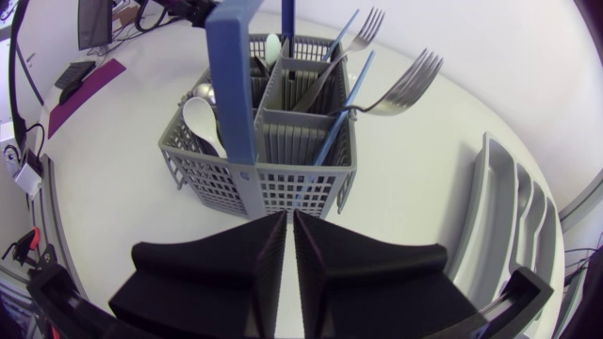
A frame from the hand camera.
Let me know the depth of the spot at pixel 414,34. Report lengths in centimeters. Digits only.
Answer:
47.4
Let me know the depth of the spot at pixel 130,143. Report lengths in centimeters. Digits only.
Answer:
29.7
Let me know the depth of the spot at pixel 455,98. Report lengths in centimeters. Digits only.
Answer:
41.7
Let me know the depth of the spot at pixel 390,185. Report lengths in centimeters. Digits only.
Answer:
26.7
